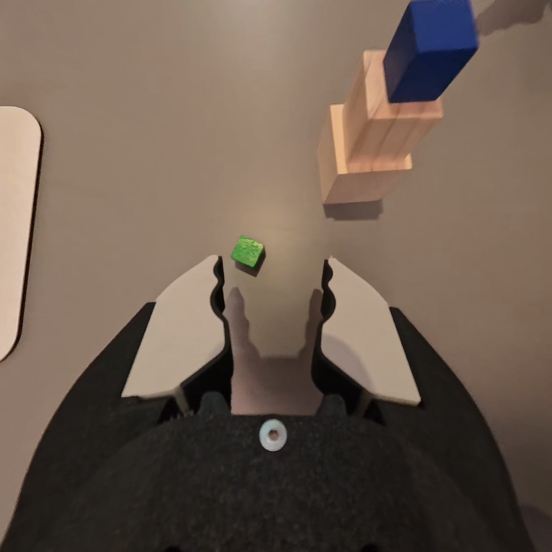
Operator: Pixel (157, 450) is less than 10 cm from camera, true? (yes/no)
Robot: yes
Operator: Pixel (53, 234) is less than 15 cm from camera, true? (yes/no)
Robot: no
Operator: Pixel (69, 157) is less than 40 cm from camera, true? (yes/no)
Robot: yes
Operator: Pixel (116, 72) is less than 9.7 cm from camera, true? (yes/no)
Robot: no
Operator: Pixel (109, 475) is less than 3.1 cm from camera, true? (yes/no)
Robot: no
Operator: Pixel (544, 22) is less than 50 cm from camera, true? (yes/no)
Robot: yes
